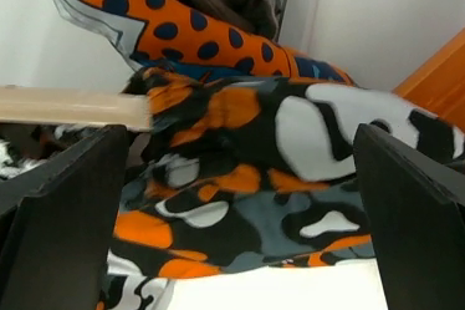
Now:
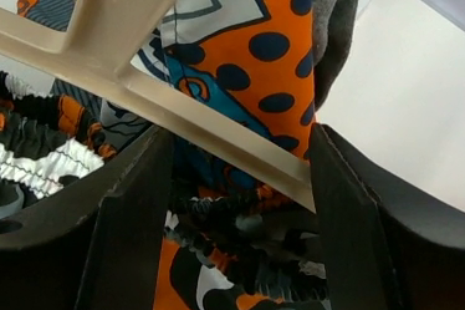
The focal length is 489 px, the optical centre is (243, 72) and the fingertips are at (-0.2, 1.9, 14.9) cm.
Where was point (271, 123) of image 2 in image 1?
[221, 61]
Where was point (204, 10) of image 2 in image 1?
[118, 37]
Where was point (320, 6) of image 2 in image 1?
out of view
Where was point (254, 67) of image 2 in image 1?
[173, 44]
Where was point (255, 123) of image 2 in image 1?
[213, 68]
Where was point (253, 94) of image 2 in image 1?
[190, 55]
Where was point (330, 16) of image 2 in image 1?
out of view
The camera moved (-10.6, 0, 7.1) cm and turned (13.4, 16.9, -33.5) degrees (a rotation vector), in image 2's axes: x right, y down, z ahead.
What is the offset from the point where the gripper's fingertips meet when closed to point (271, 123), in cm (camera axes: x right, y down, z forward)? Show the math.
Same point in image 1: (221, 61)
Lens distortion: small
With the camera's turn undone = (221, 61) rotated by (-13.4, -16.9, 33.5) degrees = (53, 119)
Disparity in x = 53 − 271 = -218 px
Pixels from centre = 53 − 243 = -190 px
Depth = (focal length × move right − pixels from centre × move ahead) / disparity = (489 × (-10.6) − (-190) × 7.1) / (-218) = (-5183.4 − (-1349)) / (-218) = -3834.4 / (-218) = 17.6 cm
Right of the camera = (x − centre x) × depth / focal length = (271 − 243) × 17.6 / 489 = 1.0 cm
Down from the camera = (y − centre y) × depth / focal length = (123 − 72) × 17.6 / 489 = 1.8 cm
From the fingertips = (right, down, depth) − fingertips = (1.0, 1.8, 17.6) − (-0.2, 1.9, 14.9) = (1.2, -0.1, 2.7) cm
Between the fingers? no
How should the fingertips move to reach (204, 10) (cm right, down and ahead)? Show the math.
Same point in image 1: (118, 37)
Lens distortion: small
With the camera's turn undone = (118, 37) rotated by (-13.4, -16.9, 33.5) degrees = (-31, 33)
Disparity in x = -31 − 204 = -235 px
Pixels from centre = -31 − 243 = -274 px
Depth = (focal length × move right − pixels from centre × move ahead) / disparity = (489 × (-10.6) − (-274) × 7.1) / (-235) = (-5183.4 − (-1945.4)) / (-235) = -3238 / (-235) = 13.8 cm
Right of the camera = (x − centre x) × depth / focal length = (204 − 243) × 13.8 / 489 = -1.1 cm
Down from the camera = (y − centre y) × depth / focal length = (10 − 72) × 13.8 / 489 = -1.7 cm
From the fingertips = (right, down, depth) − fingertips = (-1.1, -1.7, 13.8) − (-0.2, 1.9, 14.9) = (-0.9, -3.6, -1.1) cm
Between the fingers? no
